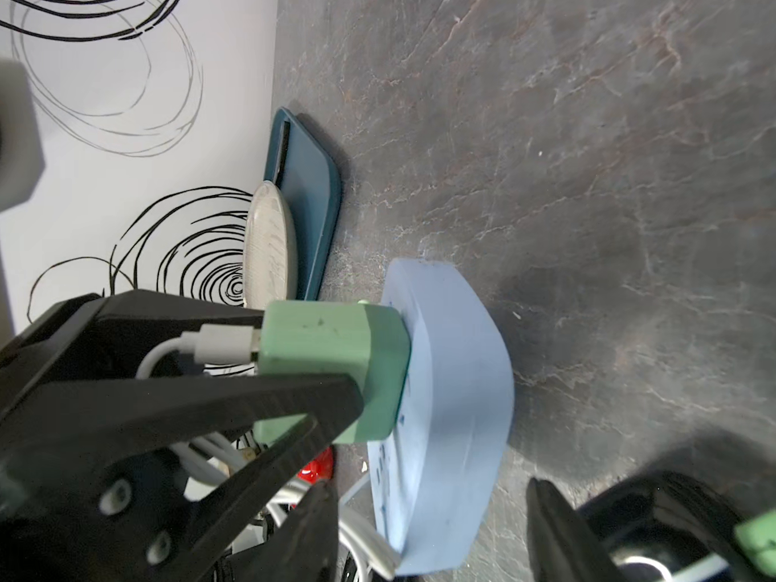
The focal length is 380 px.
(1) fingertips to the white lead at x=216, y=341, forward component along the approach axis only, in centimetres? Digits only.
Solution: 3.4
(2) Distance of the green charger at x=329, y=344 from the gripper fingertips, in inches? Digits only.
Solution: 2.0
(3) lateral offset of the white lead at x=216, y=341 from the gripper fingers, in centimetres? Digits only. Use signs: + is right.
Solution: -6.7
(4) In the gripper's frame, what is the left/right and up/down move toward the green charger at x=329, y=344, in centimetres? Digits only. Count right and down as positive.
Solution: -3.2, -2.1
